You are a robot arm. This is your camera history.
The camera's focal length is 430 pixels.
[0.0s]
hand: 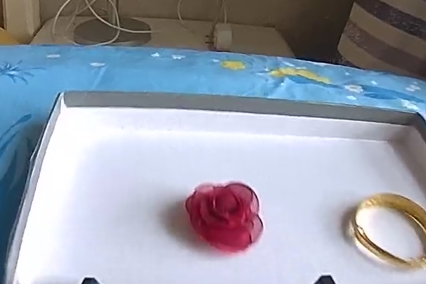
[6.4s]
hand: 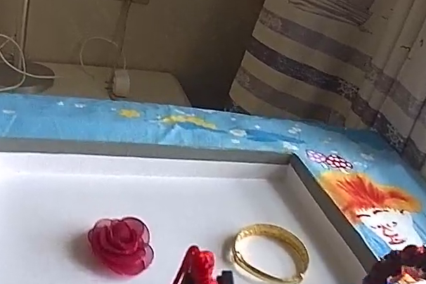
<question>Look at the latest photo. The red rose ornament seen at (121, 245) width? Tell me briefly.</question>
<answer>The true width of the red rose ornament seen at (121, 245) is 1.6 in.</answer>
